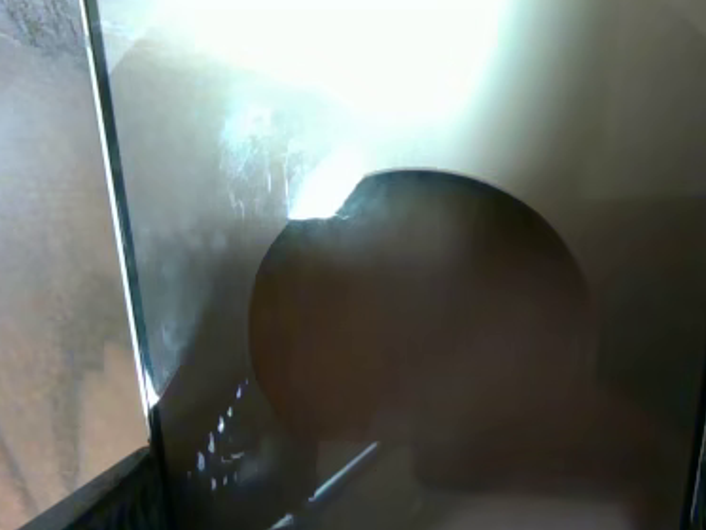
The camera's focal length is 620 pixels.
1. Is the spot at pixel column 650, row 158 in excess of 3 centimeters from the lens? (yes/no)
yes
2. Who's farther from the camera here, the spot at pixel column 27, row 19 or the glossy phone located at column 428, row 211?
The spot at pixel column 27, row 19, by depth.
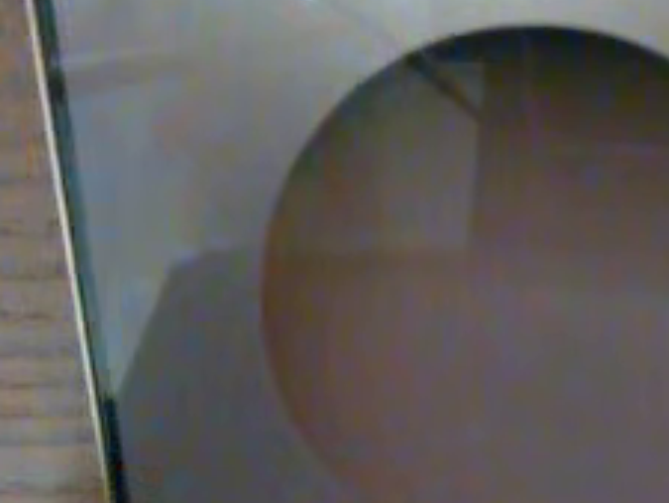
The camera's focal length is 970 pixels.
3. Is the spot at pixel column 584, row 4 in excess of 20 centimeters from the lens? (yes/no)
no
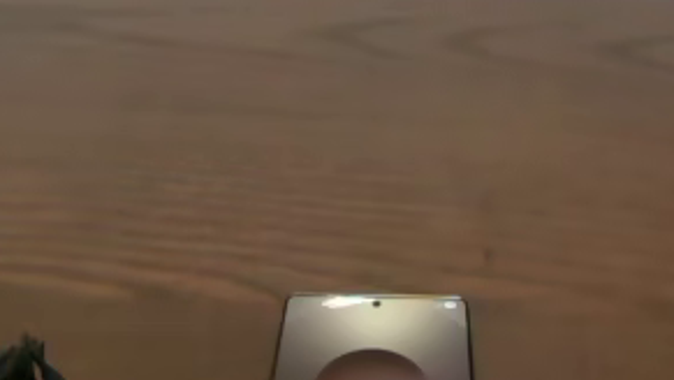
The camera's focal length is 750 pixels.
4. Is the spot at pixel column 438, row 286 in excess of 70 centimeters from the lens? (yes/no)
no
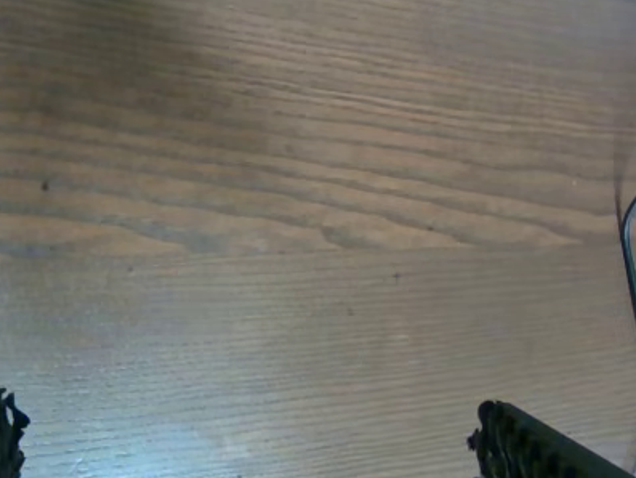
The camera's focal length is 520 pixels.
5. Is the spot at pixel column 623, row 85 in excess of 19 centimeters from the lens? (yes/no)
yes
